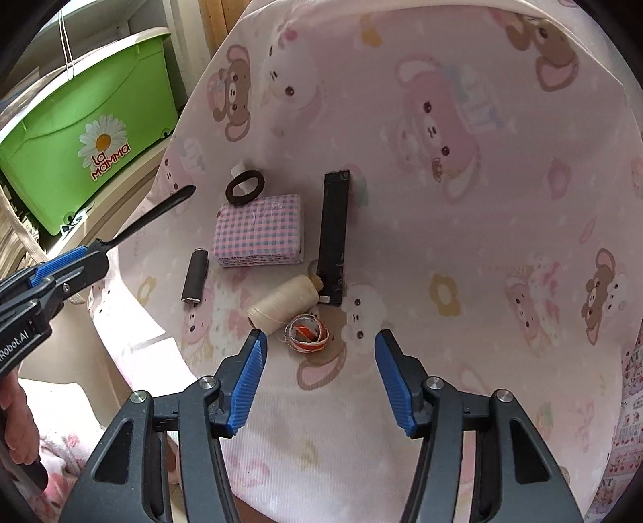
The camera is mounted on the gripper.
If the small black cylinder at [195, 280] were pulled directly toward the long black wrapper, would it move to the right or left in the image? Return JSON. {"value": "right"}
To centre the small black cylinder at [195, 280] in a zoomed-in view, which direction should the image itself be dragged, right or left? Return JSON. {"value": "right"}
